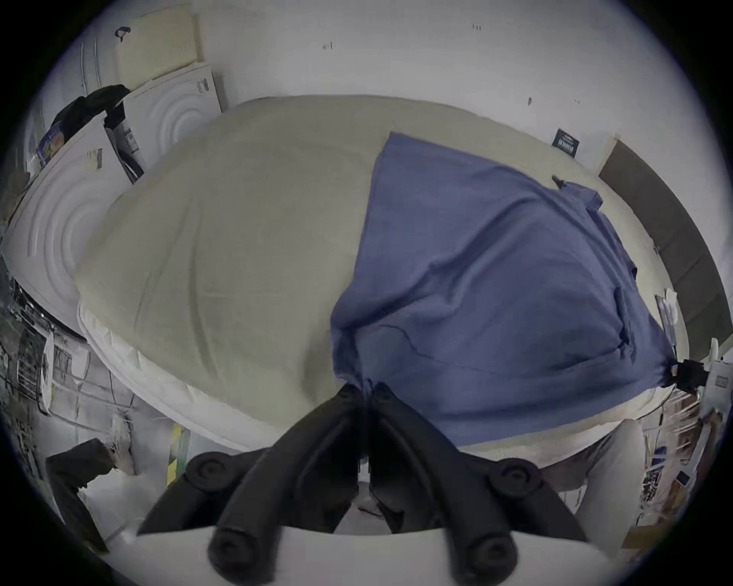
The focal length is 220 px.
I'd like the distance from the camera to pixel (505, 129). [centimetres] 60.0cm
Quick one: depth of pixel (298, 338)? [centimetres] 17.6cm
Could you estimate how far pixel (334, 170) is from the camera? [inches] 11.5in
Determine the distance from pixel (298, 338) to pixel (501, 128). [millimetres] 1018mm
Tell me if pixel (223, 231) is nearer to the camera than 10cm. no
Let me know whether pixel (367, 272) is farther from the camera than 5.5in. yes
